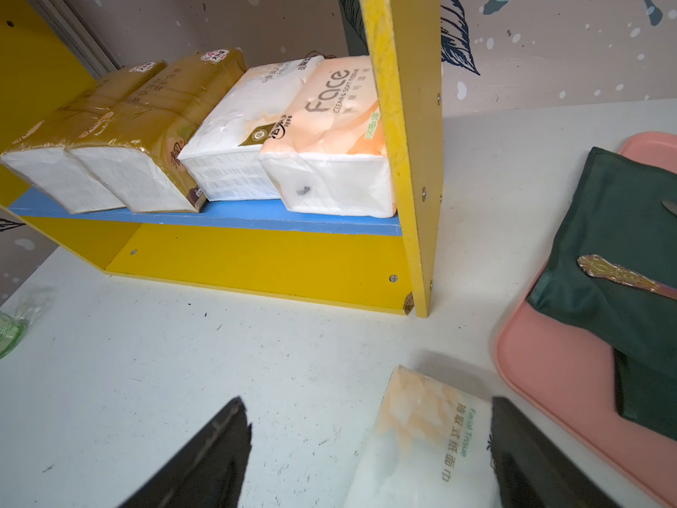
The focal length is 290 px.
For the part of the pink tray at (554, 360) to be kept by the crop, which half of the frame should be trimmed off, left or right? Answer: Left
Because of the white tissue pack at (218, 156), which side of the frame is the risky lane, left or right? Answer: Left
